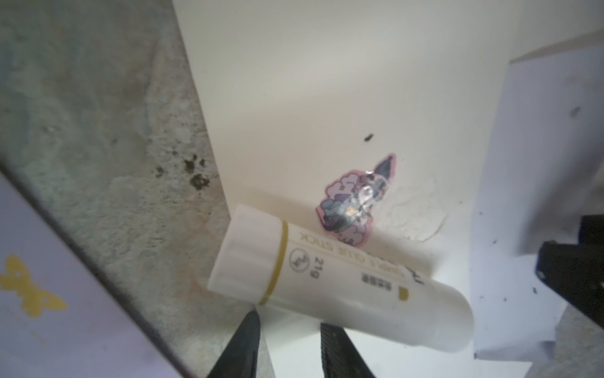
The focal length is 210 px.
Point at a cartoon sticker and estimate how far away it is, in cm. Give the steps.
Position in the image: (353, 202)
Opposite edges: (332, 182), (378, 202)
Apparent size = √((378 − 332)² + (202 − 182)²) = 50 px
Actual size ≈ 2.0 cm
Depth = focal length × actual size ÷ apparent size = 210 × 2.0 ÷ 50 = 8.4 cm
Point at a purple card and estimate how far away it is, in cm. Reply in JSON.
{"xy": [49, 311], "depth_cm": 8.4}
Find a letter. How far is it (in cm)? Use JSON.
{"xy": [539, 164], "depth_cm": 8.1}
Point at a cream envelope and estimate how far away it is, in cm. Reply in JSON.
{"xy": [326, 82], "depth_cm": 6.8}
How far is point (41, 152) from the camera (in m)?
0.070
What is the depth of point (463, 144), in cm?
7.7
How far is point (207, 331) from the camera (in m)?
0.095
